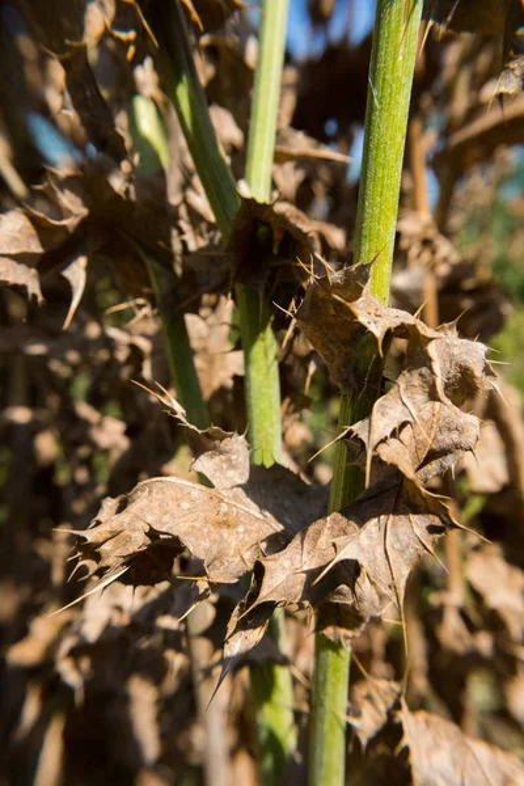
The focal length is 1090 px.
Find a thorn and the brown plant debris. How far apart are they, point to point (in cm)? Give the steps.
Thorn: pixel (92, 591), depth ~ 28.3 cm
Brown plant debris: pixel (391, 464), depth ~ 28.0 cm
Gap across the image ~ 8.4 cm
Depth gap = 28.3 - 28.0 = 0.3 cm
Total distance = sqrt(gap across the image**2 + depth gap**2) = sqrt(8.4**2 + 0.3**2) = 8.4 cm
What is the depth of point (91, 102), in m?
0.366
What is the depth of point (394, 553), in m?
0.281
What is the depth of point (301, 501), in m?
0.331
